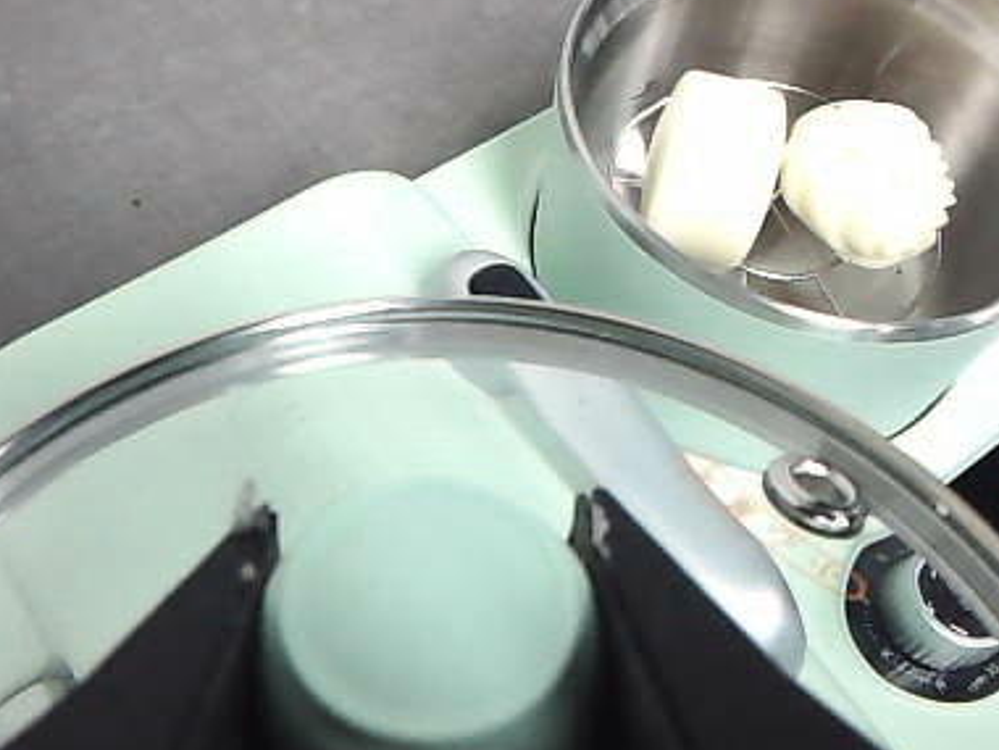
Any idea how far the smooth pillow bun at (711, 164) is from the ridged shell bun at (866, 180) in centimeters?
Answer:
4.7 centimeters.
What's the range from the camera to the ridged shell bun at (866, 180) in centimeters?
Answer:
36.4 centimeters.
How far should the jaws open to grab the ridged shell bun at (866, 180) in centimeters?
Answer:
5.6 centimeters.
